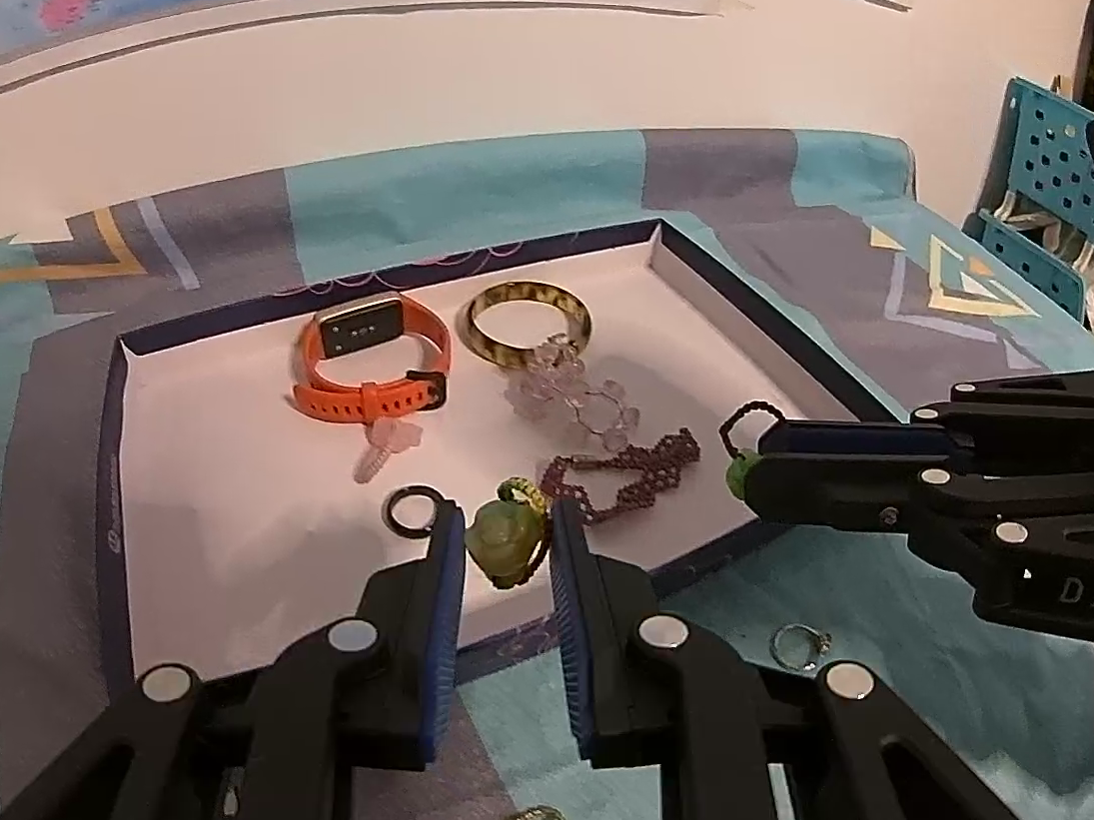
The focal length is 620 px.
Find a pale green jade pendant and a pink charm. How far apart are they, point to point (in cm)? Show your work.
Pale green jade pendant: pixel (498, 541), depth ≈ 11.7 cm
Pink charm: pixel (389, 443), depth ≈ 23.4 cm
Difference across the image ≈ 4.3 cm
Depth difference = 23.4 - 11.7 = 11.7 cm
Straight-line distance = sqrt(difference across the image^2 + depth difference^2) = sqrt(4.3^2 + 11.7^2) = 12.5 cm
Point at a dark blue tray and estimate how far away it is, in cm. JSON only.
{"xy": [116, 435], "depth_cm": 20.8}
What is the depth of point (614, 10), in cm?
37.0
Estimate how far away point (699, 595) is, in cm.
19.5
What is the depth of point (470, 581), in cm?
19.7
